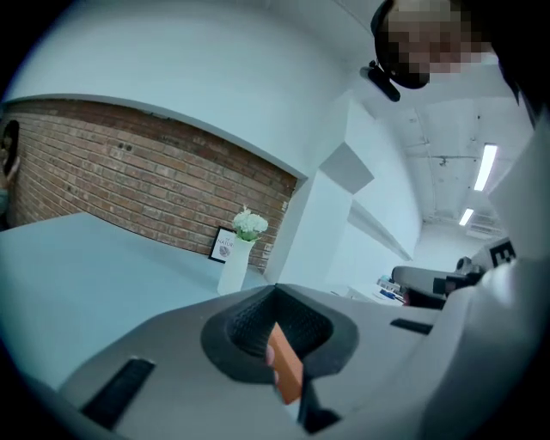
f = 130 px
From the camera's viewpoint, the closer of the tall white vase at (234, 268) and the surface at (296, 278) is the tall white vase at (234, 268).
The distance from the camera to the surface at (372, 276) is 1782 millimeters.
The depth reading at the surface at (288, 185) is 895 millimeters.
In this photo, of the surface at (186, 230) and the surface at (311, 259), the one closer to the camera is the surface at (186, 230).
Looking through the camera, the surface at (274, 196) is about 864 millimeters away.
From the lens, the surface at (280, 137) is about 671 millimeters away.
